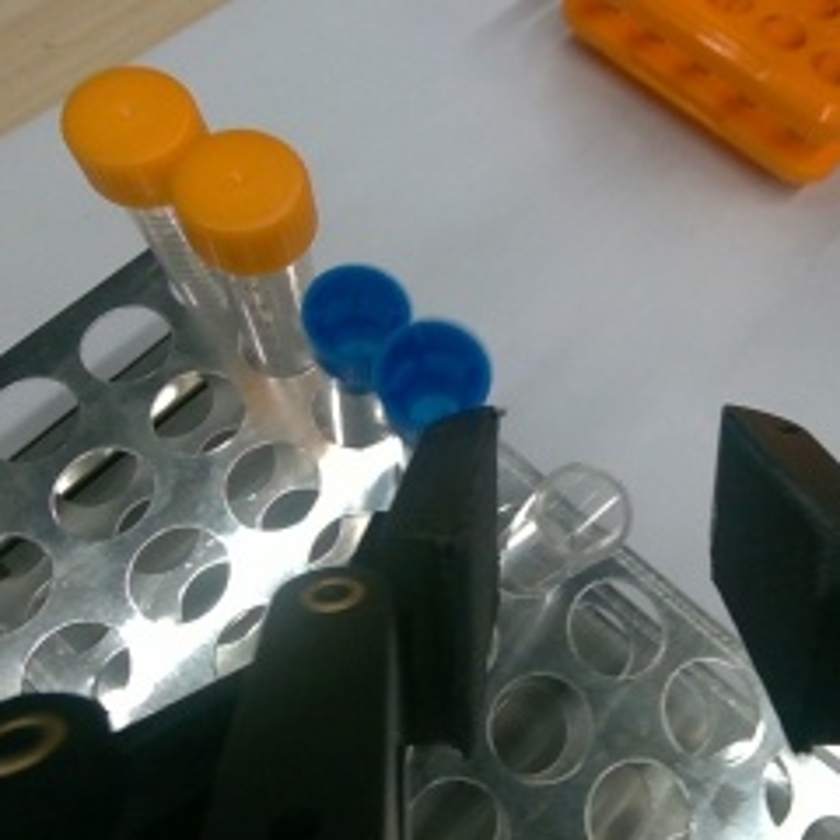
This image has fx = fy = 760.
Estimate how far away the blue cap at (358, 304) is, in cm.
11.9
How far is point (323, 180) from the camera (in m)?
0.271
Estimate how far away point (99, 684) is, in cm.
13.6
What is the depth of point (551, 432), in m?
0.240
